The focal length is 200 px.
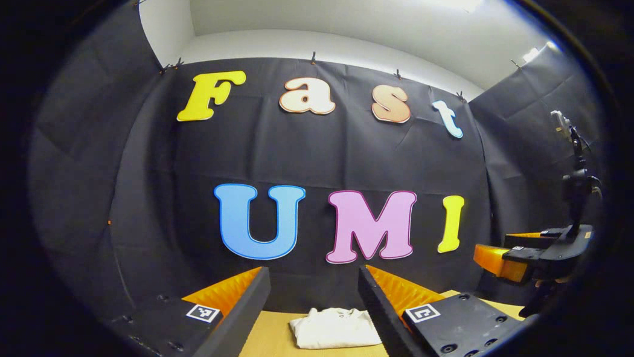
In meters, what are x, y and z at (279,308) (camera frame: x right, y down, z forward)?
(-0.154, 0.617, 0.619)

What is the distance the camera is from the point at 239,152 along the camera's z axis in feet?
2.25

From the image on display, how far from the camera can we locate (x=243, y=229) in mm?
637

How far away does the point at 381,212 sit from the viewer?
0.70m

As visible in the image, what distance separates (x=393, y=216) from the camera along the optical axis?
702 millimetres

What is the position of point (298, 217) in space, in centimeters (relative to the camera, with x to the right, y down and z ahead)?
(-6.6, 16.0, 67.8)

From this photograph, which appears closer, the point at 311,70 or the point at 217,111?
the point at 217,111

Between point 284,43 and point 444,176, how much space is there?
125.1 cm

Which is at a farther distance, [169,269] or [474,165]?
[474,165]

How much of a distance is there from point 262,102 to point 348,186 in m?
0.53

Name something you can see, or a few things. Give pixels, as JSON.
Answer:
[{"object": "white garment", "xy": [335, 328]}, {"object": "black stand", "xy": [575, 180]}]

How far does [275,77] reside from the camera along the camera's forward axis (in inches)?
30.33

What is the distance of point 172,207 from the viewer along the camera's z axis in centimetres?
61.6

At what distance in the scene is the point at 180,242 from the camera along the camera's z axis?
601 mm

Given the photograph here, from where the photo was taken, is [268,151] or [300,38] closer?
[268,151]

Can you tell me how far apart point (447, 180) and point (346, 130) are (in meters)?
0.54

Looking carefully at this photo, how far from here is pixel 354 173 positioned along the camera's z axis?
720 millimetres

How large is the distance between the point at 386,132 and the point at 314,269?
0.69m
